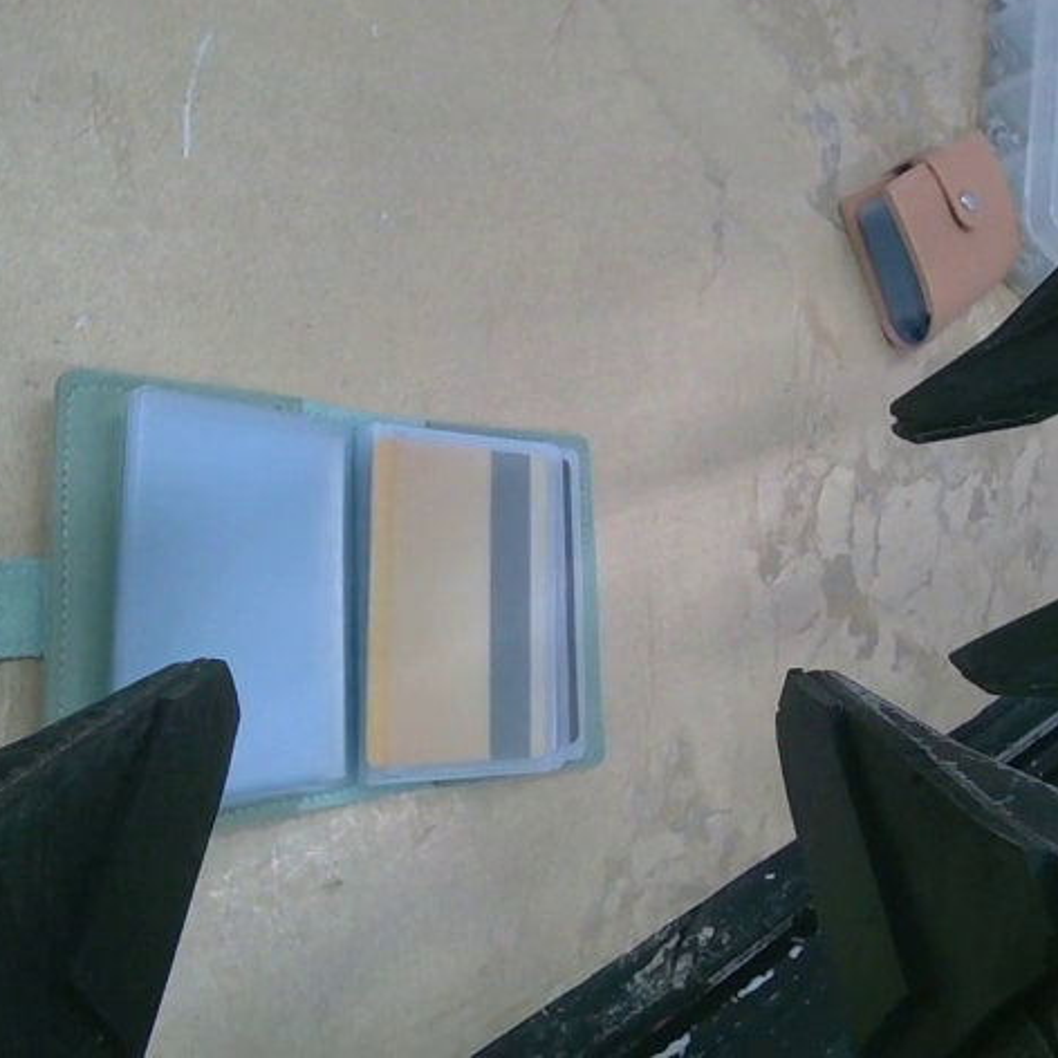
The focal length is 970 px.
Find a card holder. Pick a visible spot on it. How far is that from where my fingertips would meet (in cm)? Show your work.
Where the fingertips would meet: pixel (504, 685), depth ≈ 14.8 cm
Card holder: pixel (933, 227), depth ≈ 42.7 cm
Ahead = object depth − fingertip depth = 42.7 − 14.8 = 27.9 cm
Right of the fingertips ≈ 17.6 cm
Down from the fingertips ≈ -15.6 cm
Distance = √(ahead² + right² + down²) = √(27.9² + 17.6² + (-15.6)²) = 36.5 cm
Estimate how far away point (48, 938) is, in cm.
9.4
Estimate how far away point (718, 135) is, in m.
0.38
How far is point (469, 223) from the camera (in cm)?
30.1
